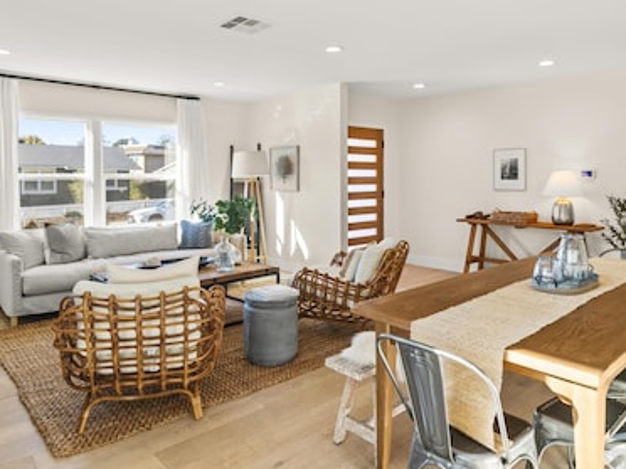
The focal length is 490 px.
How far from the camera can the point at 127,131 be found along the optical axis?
250 inches

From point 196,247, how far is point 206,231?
0.24 m

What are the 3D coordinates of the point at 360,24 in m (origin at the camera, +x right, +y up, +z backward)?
(0.37, 1.60, -3.62)

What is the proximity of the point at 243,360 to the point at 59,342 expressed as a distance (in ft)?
4.49

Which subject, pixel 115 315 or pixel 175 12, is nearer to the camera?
pixel 115 315

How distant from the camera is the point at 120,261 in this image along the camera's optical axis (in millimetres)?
5265

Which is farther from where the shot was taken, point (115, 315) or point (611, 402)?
point (115, 315)

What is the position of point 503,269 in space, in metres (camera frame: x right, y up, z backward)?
(1.11, -0.20, -2.87)

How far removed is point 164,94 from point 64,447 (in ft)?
16.4

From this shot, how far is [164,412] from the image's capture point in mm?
2935

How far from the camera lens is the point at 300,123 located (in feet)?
21.2

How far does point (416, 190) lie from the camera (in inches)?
289

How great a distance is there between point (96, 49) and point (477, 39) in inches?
131

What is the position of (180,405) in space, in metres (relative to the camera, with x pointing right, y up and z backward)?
(-0.77, -1.00, -3.01)

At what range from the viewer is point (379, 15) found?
3425 millimetres

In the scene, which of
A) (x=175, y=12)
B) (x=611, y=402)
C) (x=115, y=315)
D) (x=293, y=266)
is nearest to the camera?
(x=611, y=402)

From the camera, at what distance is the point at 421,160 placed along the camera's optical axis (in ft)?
23.7

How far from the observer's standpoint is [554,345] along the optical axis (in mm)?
1671

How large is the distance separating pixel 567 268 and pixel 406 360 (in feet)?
3.91

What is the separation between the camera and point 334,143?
5.99 m

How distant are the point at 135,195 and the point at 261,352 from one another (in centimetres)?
376

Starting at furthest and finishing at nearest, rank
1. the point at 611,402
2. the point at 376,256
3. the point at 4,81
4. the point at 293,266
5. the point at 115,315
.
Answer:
1. the point at 293,266
2. the point at 4,81
3. the point at 376,256
4. the point at 115,315
5. the point at 611,402

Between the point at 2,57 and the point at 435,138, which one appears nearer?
the point at 2,57
